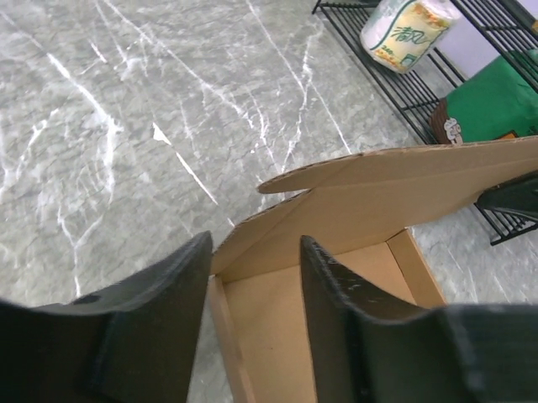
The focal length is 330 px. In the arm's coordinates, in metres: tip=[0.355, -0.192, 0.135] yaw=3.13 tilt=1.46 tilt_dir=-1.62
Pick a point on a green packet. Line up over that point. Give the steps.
Green packet: at (493, 105)
Going straight down, the gripper lands at: (204, 308)
Gap right in the picture ≈ 0.287 m
Gap up in the picture ≈ 0.237 m
Picture right, in the arm's axes = (cos(yaw), sin(yaw)) = (cos(3.13), sin(3.13)) = (-1.000, 0.012)
Picture up, in the arm's axes = (-sin(yaw), cos(yaw)) = (-0.012, -1.000)
Move = gap right × picture right + gap up × picture up = 0.287 × (-1.000, 0.012) + 0.237 × (-0.012, -1.000) = (-0.290, -0.234) m
Target = tip + move = (0.355, -0.192) + (-0.290, -0.234) = (0.065, -0.426) m
Distance to move = √((-0.290)² + (-0.234)²) = 0.373 m
Lined up before the move (within 0.02 m)? 0.373 ≥ 0.02, so no
